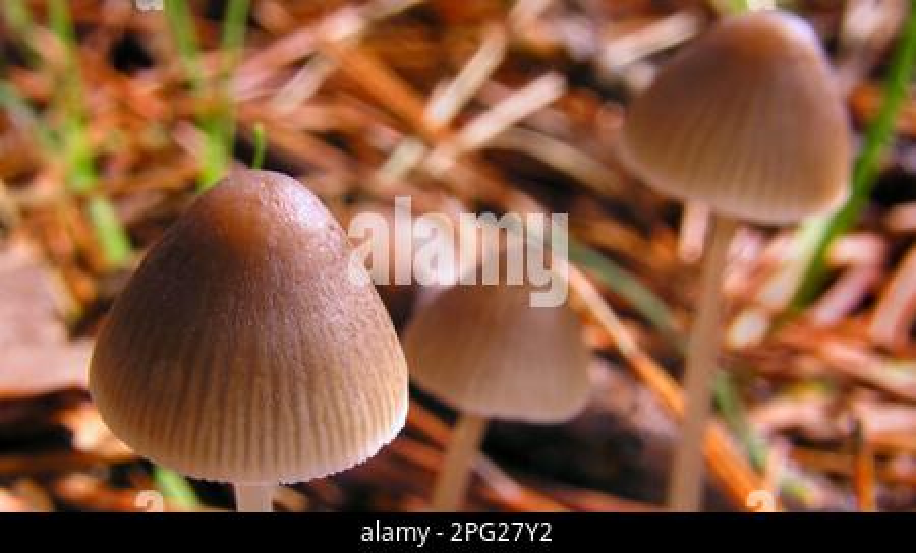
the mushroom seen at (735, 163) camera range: 13.7 cm
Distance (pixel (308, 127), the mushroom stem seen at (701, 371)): 6.6 cm
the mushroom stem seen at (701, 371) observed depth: 14.6 cm
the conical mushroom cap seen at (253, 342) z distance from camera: 11.0 cm
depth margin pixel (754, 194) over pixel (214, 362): 2.8 cm
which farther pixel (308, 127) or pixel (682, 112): Pixel (308, 127)
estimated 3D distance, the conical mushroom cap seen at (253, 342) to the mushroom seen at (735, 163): 4.5 cm
